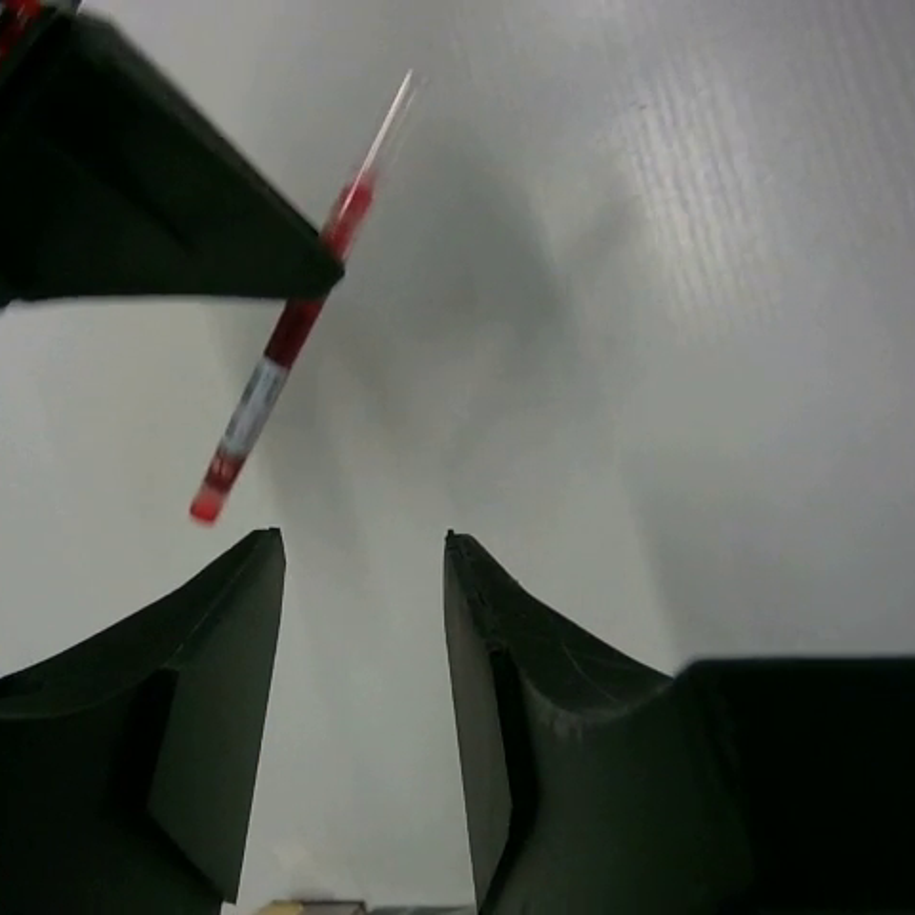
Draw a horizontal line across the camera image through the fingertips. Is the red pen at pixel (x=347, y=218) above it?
yes
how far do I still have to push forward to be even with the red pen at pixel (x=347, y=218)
0.091 m
